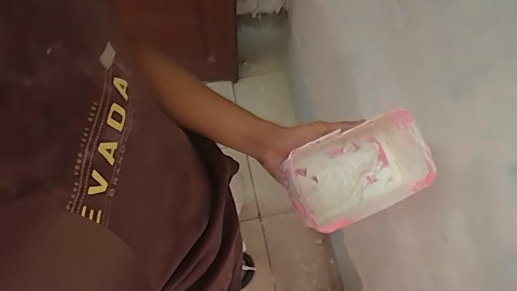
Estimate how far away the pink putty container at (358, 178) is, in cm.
57.7
